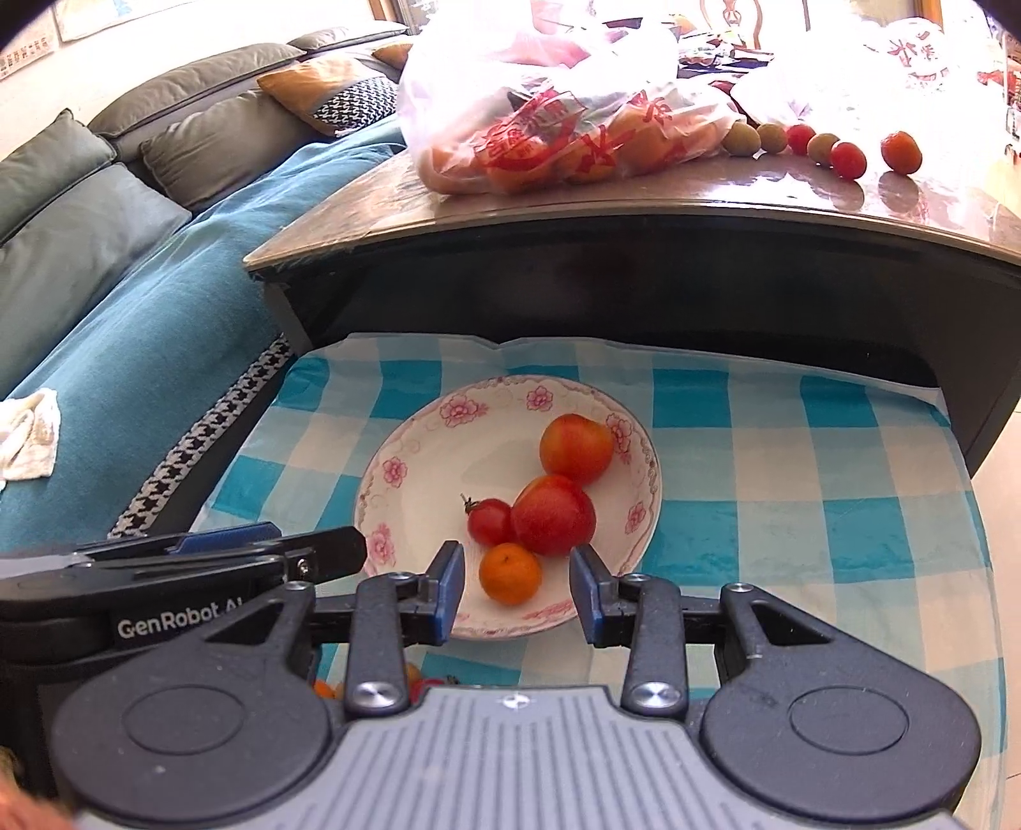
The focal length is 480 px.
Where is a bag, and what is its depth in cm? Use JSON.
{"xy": [505, 105], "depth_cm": 25.1}
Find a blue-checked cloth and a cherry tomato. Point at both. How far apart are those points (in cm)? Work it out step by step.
Blue-checked cloth: at (820, 488), depth ~ 25.2 cm
Cherry tomato: at (491, 525), depth ~ 26.7 cm
Gap across the image ~ 20.6 cm
Depth gap = 26.7 - 25.2 = 1.5 cm
Distance = sqrt(gap across the image**2 + depth gap**2) = sqrt(20.6**2 + 1.5**2) = 20.7 cm
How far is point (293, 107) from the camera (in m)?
0.973
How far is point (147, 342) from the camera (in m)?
0.313
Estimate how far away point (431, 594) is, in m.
0.102
